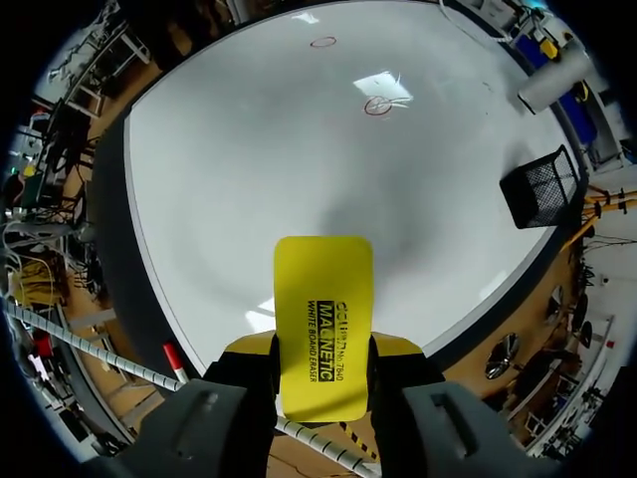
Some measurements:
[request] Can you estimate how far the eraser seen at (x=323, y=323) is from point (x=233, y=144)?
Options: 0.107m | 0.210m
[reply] 0.210m
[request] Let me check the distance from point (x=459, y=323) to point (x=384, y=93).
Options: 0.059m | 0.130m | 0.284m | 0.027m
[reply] 0.284m
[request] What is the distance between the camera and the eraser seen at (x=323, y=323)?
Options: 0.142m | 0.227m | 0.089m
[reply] 0.089m
